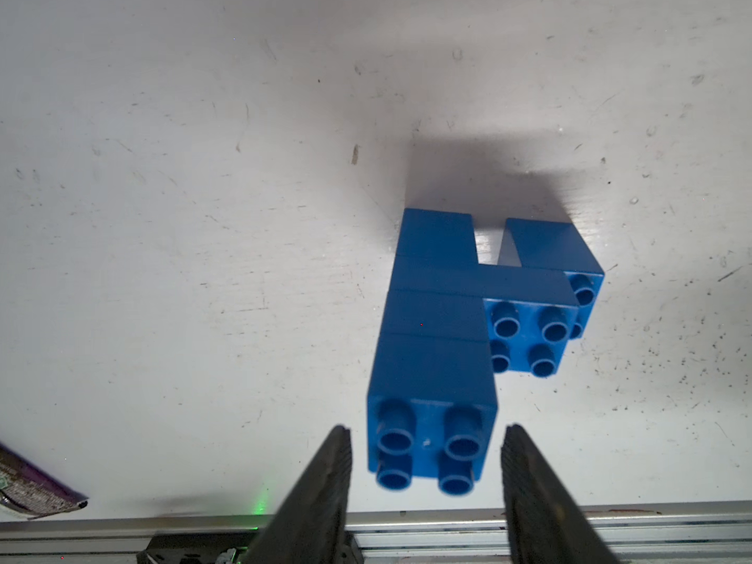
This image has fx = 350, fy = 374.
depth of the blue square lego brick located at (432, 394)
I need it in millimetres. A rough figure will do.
85 mm
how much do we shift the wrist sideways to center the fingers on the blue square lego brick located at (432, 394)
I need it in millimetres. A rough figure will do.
2 mm to the right
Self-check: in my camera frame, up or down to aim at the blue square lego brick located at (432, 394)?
Up
